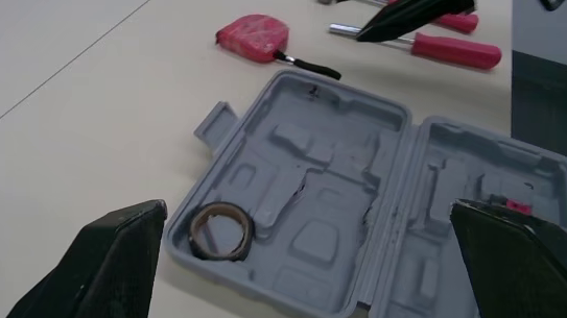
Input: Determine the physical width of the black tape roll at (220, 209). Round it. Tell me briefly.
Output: My estimate is 4 cm.
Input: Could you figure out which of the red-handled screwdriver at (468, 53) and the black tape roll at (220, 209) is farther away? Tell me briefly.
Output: That's the red-handled screwdriver.
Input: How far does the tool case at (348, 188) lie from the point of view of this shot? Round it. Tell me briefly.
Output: About 30 cm from the camera.
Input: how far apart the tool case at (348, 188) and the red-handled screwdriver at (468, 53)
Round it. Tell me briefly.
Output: About 22 cm, straight-line.
